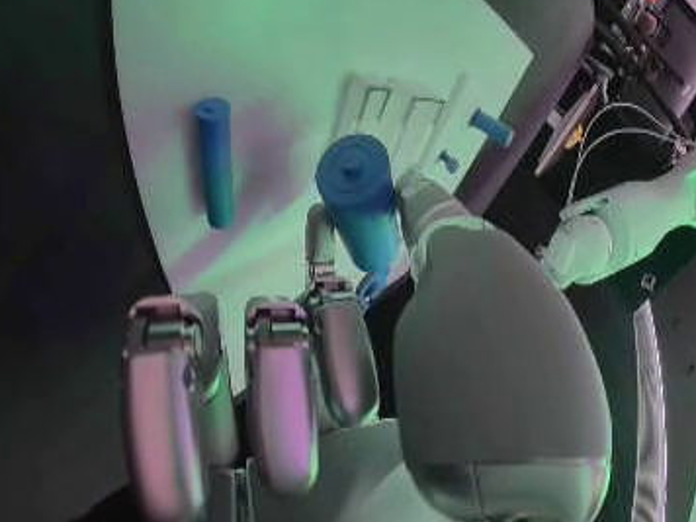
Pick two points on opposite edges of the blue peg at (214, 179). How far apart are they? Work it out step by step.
Physical size ≈ 4.8 cm
Edges: (210, 98), (217, 229)
Apparent size = √((217 − 210)² + (229 − 98)²) = 131 px
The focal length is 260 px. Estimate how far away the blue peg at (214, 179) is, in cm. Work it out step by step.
Distance from the camera = focal length × physical size ÷ apparent size = 260 × 4.8 ÷ 131 = 9.5 cm
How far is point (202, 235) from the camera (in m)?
0.124
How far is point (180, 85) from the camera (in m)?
0.072
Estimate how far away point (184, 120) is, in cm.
8.1
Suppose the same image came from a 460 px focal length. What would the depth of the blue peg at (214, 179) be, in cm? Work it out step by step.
Distance from the camera = focal length × physical size ÷ apparent size = 460 × 4.8 ÷ 131 = 16.9 cm
